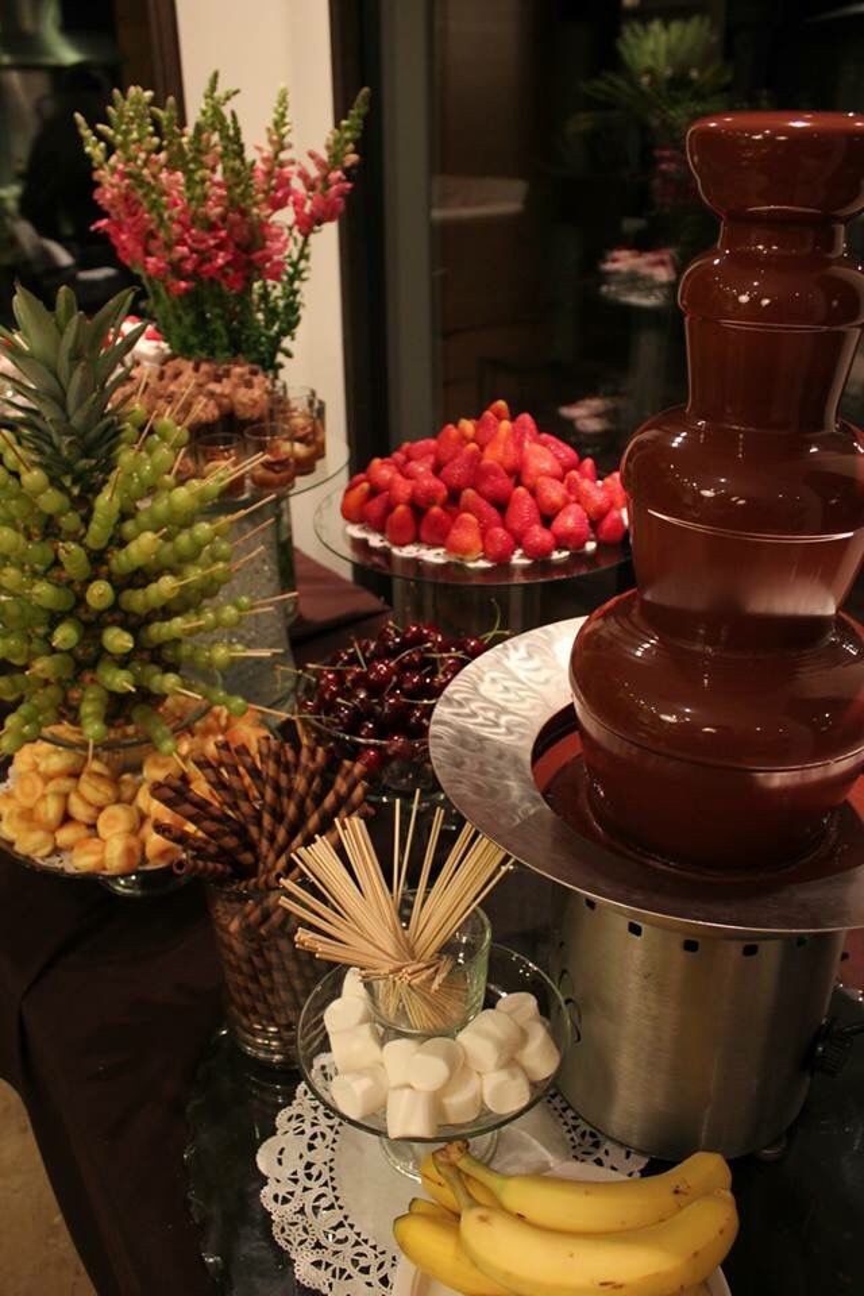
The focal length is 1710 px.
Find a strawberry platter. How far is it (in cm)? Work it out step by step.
Pixel: (482, 523)
Opposite edges: (315, 520), (625, 523)
Apparent size = sqrt((625 - 315)**2 + (523 - 520)**2) = 310 px
Physical size ~ 32.4 cm
Depth = focal length * physical size / apparent size = 1710 * 32.4 / 310 = 178.7 cm
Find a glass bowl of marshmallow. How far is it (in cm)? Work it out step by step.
Pixel: (435, 1065)
Opposite edges: (305, 1076), (567, 1044)
Apparent size = sqrt((567 - 305)**2 + (1076 - 1044)**2) = 264 px
Physical size ~ 16.7 cm
Depth = focal length * physical size / apparent size = 1710 * 16.7 / 264 = 108.2 cm
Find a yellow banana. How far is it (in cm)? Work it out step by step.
Pixel: (597, 1195)
Opposite edges: (429, 1190), (729, 1184)
Apparent size = sqrt((729 - 429)**2 + (1190 - 1184)**2) = 300 px
Physical size ~ 18.0 cm
Depth = focal length * physical size / apparent size = 1710 * 18.0 / 300 = 102.6 cm
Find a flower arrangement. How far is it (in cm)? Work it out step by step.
Pixel: (216, 216)
Opposite edges: (138, 87), (289, 354)
Apparent size = sqrt((289 - 138)**2 + (354 - 87)**2) = 307 px
Physical size ~ 30.5 cm
Depth = focal length * physical size / apparent size = 1710 * 30.5 / 307 = 169.9 cm
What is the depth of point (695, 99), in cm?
226.1
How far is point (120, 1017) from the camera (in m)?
1.276
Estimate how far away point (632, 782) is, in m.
1.040
